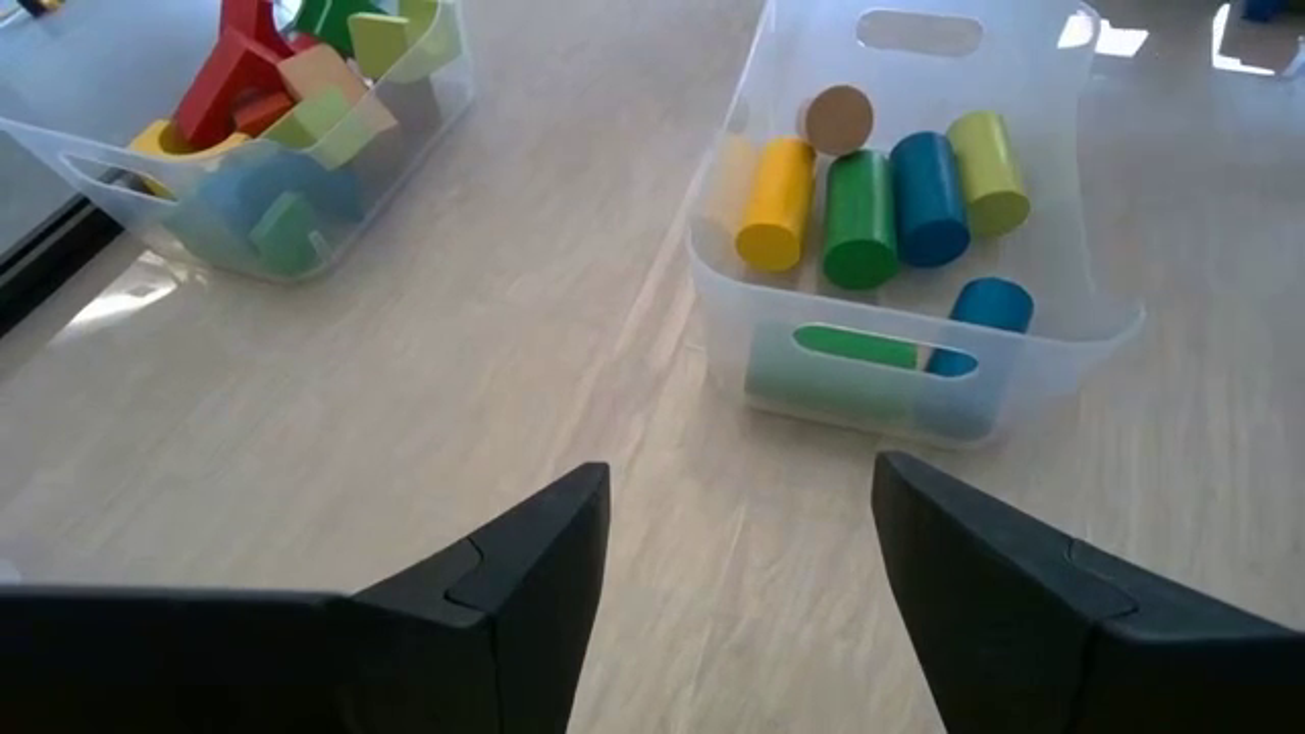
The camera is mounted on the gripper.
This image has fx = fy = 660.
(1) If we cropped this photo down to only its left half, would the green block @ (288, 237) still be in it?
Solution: yes
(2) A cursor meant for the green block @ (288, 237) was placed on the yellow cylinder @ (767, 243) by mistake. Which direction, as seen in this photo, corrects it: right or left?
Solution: left
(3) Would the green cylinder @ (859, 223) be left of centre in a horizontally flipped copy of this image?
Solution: yes
